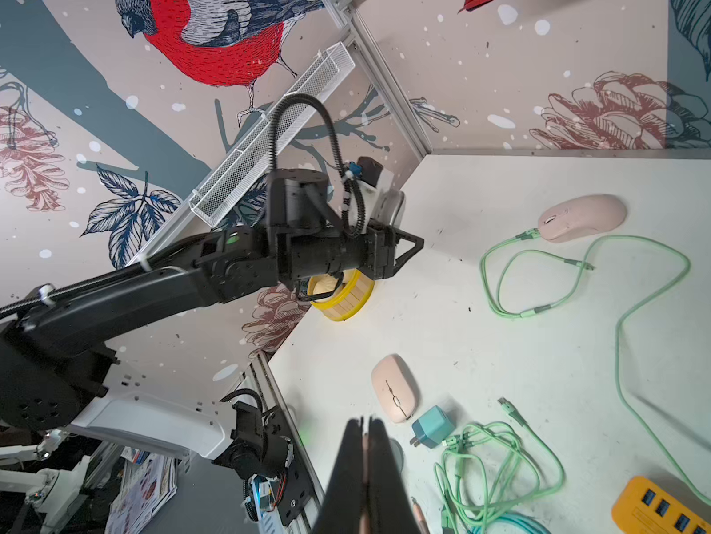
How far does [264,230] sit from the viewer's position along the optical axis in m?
0.38

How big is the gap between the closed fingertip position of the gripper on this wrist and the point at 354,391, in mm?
499

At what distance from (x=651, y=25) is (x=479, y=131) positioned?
1.149 feet

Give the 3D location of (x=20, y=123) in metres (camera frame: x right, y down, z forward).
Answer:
(-0.565, -0.226, 0.521)

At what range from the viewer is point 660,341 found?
33.0 centimetres

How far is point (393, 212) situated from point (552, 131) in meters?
0.42

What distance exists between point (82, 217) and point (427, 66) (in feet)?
2.55

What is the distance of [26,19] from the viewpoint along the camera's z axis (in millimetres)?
492

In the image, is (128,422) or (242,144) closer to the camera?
(128,422)

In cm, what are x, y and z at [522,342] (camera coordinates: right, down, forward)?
(24.1, 10.1, 42.3)

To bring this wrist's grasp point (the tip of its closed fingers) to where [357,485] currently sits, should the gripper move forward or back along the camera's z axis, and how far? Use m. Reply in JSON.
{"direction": "back", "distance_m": 0.027}

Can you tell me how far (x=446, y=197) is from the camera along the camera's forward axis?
0.70 metres

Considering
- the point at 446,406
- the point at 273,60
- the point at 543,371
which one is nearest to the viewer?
the point at 543,371

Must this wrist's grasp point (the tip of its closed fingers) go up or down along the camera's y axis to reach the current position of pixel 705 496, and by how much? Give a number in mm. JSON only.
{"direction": "down", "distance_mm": 141}

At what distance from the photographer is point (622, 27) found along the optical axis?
0.40m

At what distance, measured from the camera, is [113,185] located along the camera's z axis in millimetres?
602

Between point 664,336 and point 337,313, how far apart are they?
52.5 cm

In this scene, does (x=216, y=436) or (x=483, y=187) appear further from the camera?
(x=483, y=187)

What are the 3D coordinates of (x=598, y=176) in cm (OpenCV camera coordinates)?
(40.8, -14.0, 48.6)

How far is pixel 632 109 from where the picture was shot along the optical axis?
0.46 m

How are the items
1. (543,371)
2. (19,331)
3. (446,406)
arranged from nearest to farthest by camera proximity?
1. (19,331)
2. (543,371)
3. (446,406)

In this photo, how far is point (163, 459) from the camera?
2.742ft

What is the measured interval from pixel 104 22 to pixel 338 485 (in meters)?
0.78

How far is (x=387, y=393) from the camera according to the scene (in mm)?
491

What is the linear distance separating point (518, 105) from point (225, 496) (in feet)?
3.13

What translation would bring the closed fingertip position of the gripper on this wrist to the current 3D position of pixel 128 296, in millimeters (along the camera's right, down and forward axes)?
(-238, -22, 221)
